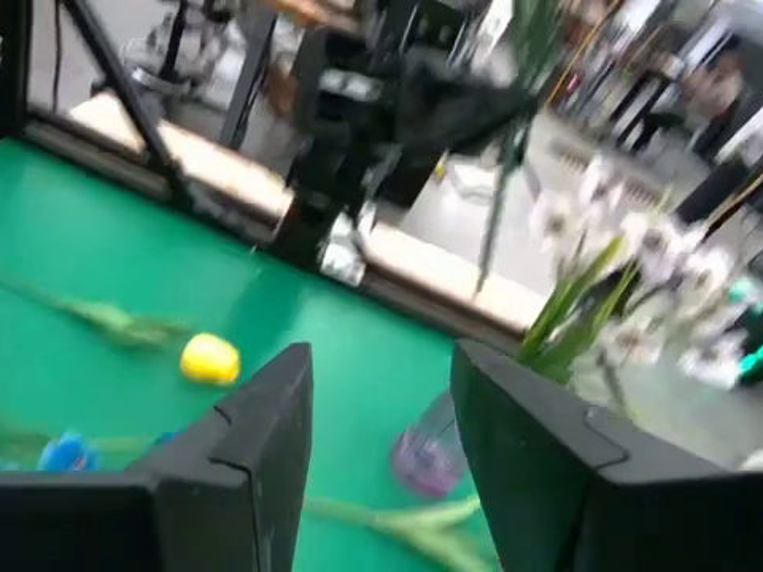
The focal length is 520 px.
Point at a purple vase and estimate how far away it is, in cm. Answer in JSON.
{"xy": [428, 458], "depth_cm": 43.5}
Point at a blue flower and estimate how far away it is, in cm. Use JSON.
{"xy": [67, 455], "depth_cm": 34.5}
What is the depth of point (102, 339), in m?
0.445
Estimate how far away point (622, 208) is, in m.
0.290
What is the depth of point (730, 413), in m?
2.549
